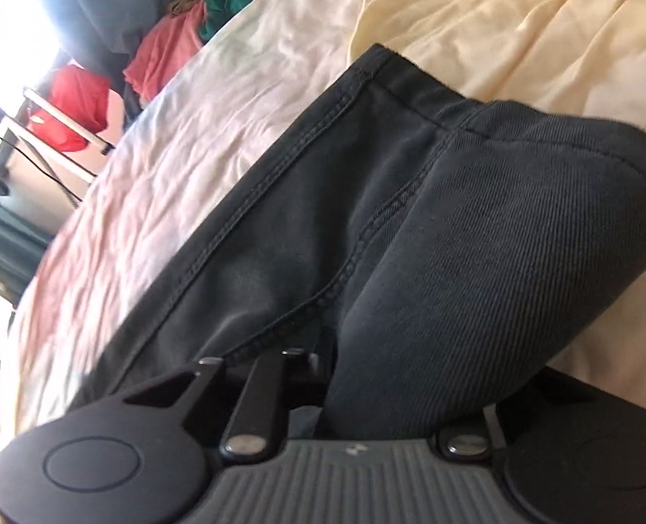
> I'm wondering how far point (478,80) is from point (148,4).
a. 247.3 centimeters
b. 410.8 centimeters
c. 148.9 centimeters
c. 148.9 centimeters
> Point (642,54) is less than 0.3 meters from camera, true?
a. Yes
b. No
a. Yes
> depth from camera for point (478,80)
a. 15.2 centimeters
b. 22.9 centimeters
b. 22.9 centimeters
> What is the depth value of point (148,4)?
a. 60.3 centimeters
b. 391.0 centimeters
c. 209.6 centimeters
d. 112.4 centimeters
d. 112.4 centimeters
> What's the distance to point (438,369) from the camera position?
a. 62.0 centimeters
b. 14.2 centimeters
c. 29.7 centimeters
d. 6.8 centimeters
d. 6.8 centimeters
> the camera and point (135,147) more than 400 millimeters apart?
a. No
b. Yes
b. Yes
